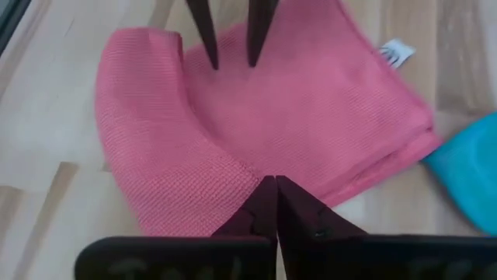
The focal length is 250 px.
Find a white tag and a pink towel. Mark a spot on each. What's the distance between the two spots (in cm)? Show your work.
White tag: pixel (396, 50), depth ≈ 19.2 cm
Pink towel: pixel (314, 117), depth ≈ 17.6 cm
Offset across the image ≈ 8.6 cm
Depth offset = 19.2 − 17.6 = 1.6 cm
Straight-line distance = √(offset across the image² + depth offset²) = √(8.6² + 1.6²) = 8.7 cm
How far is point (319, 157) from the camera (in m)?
0.166
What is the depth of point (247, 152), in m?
0.174
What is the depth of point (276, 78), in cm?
18.7
